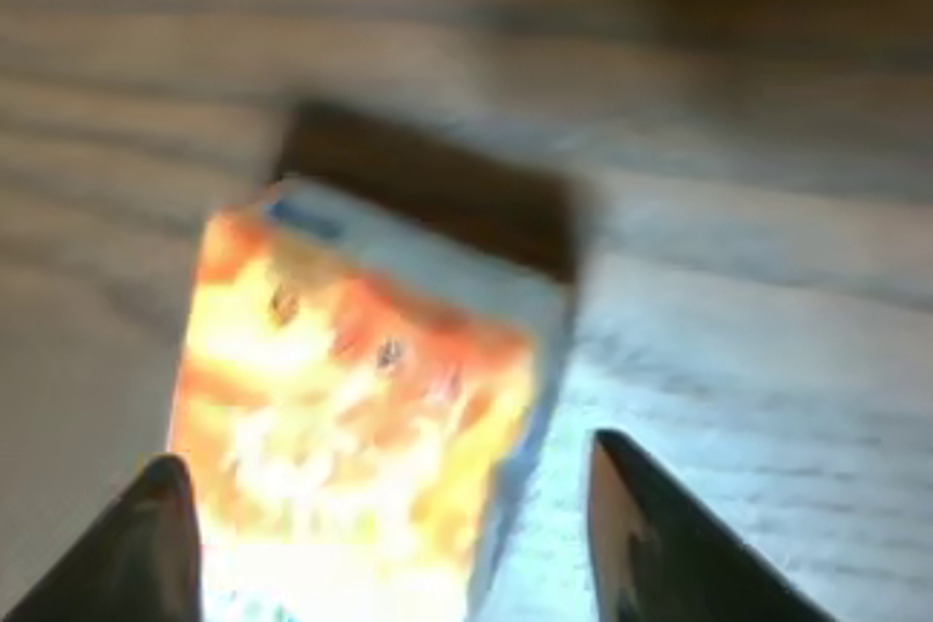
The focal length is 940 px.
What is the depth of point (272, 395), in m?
0.13
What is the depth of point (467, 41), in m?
0.14
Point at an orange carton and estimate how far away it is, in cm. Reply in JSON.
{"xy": [361, 433], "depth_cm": 12.8}
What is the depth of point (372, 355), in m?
0.13
